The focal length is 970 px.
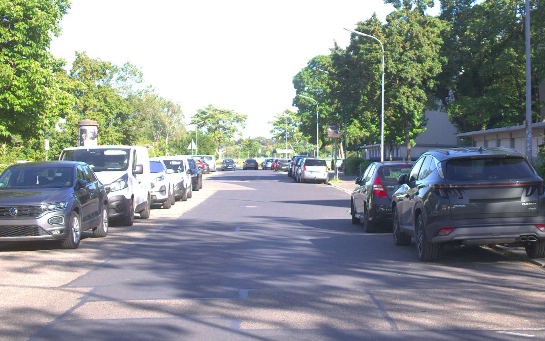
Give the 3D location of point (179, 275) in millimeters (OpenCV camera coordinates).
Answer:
(-1260, 1482, 13412)

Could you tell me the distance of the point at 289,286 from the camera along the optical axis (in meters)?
12.0

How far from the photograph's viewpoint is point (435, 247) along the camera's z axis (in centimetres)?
1395

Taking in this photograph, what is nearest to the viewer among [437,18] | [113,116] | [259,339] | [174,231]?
[259,339]

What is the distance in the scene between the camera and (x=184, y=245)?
1806 cm

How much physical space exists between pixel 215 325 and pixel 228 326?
17cm

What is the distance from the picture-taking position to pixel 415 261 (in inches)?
590

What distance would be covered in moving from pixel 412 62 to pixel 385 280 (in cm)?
4592

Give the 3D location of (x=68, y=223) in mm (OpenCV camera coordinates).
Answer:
(-3397, 939, 16338)

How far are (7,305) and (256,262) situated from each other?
4.99 m

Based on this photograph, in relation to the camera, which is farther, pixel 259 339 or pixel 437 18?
pixel 437 18

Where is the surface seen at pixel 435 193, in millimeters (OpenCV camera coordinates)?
(2319, 373, 13697)

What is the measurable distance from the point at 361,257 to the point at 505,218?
289 centimetres

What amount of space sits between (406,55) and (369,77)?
3.60 m

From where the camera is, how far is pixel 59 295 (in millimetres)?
11394

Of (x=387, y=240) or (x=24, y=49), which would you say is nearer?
(x=387, y=240)

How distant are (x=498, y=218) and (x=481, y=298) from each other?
8.66ft

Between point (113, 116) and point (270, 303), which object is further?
point (113, 116)

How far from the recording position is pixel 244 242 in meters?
18.4

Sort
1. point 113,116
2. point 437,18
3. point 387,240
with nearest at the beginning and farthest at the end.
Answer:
point 387,240 → point 437,18 → point 113,116

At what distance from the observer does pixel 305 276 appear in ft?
42.3

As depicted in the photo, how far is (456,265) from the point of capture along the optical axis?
1431 cm

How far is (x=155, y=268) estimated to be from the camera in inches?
555
